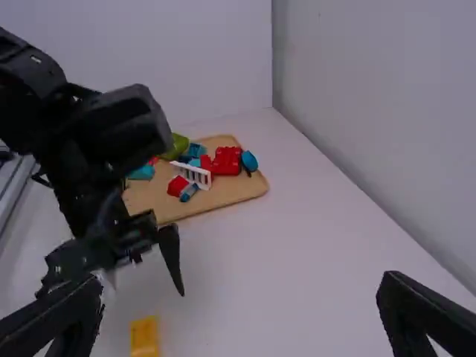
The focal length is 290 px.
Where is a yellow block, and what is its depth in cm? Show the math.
Pixel: (144, 329)
Edges: (131, 337), (159, 336)
Size in pixels = sqrt((159 - 131)^2 + (337 - 336)^2) = 28 px
Physical size: about 3.3 cm
Depth = focal length * physical size / size in pixels = 290 * 3.3 / 28 = 34.2 cm
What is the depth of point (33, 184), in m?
0.667
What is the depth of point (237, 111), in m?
0.900
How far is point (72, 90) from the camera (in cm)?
25.8
